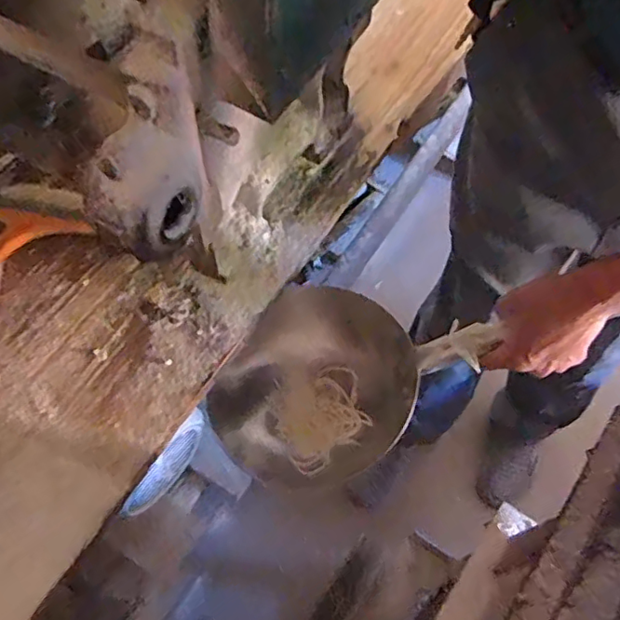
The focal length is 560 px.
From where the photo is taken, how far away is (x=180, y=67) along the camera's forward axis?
0.39 m

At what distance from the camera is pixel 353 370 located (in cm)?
66.0

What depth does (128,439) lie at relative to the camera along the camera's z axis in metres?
0.50

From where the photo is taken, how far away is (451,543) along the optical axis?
3.232ft

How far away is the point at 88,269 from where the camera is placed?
59.7 centimetres

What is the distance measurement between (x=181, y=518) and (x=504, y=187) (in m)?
0.73

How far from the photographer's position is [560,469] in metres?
1.04

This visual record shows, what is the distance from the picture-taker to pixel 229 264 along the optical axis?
58.7cm

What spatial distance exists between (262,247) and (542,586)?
0.42 metres

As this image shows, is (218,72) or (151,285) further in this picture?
(151,285)

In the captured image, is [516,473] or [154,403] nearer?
[154,403]

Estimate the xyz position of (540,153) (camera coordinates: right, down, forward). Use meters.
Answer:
(0.235, -0.157, 0.588)

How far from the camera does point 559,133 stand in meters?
0.56

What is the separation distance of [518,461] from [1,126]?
1.00m

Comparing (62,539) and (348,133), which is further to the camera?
(348,133)

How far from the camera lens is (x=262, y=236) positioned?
0.62m

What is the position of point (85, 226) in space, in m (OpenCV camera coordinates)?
(-0.226, -0.081, 0.582)

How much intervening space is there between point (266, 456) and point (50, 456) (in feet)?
0.75

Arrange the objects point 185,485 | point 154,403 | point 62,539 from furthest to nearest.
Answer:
point 185,485 > point 154,403 > point 62,539

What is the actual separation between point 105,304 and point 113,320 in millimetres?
20

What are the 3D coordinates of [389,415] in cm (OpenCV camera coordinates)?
(9.2, 12.3, 63.6)

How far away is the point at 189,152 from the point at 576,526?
36.5 cm

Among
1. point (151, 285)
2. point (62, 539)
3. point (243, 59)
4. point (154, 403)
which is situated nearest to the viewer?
point (243, 59)
